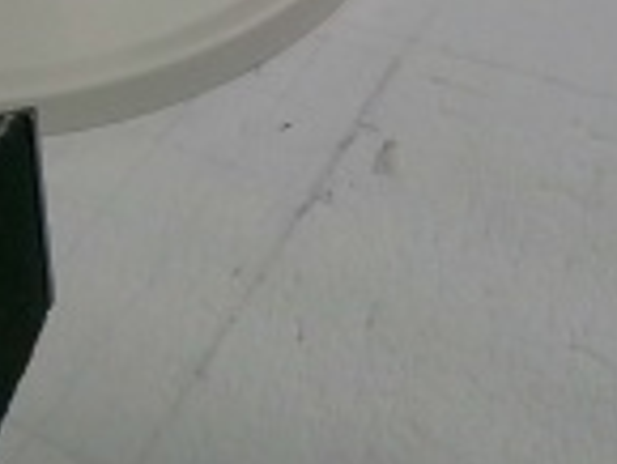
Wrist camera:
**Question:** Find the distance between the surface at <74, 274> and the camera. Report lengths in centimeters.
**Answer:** Approx. 18.9 centimeters

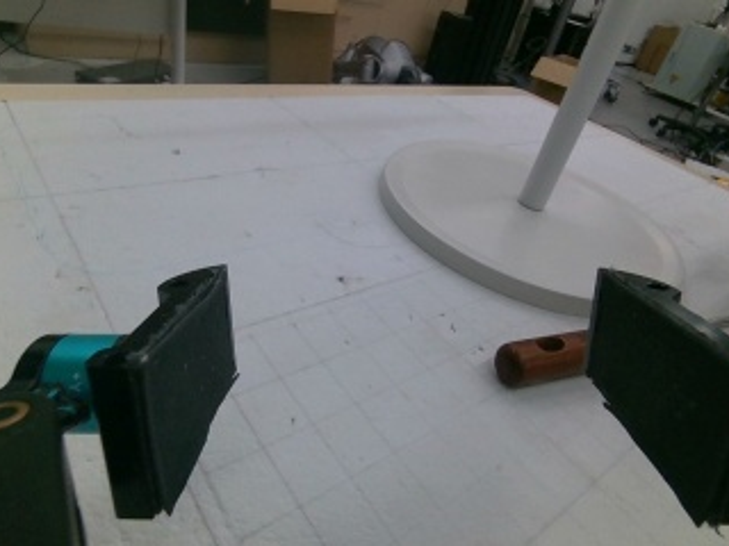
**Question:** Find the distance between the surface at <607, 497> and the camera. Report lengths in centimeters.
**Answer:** Approx. 17.9 centimeters

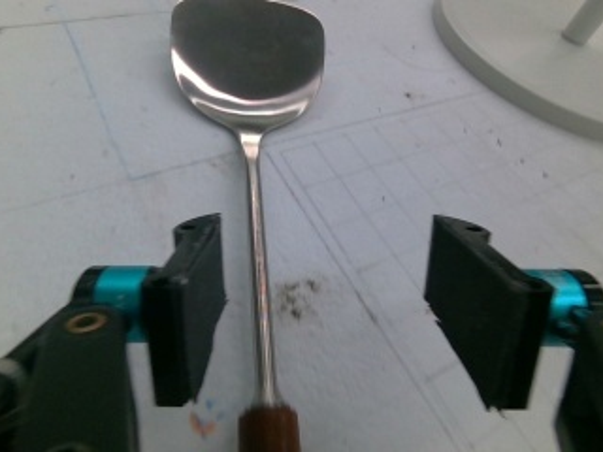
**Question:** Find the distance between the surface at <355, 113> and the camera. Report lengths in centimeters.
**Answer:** Approx. 23.2 centimeters

